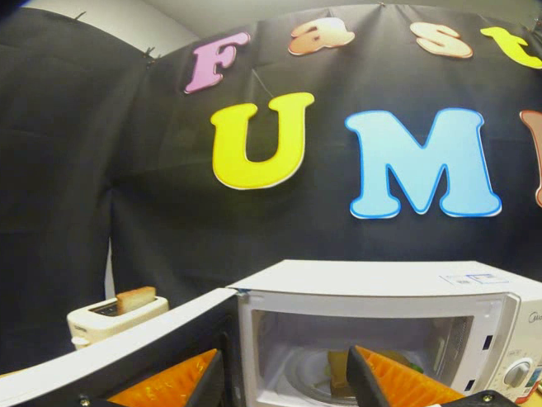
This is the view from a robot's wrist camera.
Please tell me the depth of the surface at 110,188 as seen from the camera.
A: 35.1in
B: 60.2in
A
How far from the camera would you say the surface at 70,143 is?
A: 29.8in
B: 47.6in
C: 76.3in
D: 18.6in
A
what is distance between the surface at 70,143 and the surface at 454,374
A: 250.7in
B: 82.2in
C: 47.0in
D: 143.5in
C
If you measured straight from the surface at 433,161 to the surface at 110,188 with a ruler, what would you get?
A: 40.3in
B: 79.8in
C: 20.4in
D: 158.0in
A
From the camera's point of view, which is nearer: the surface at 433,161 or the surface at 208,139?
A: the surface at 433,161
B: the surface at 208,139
A
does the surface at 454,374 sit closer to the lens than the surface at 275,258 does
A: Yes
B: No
A
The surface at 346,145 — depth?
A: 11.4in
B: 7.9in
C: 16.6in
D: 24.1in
D
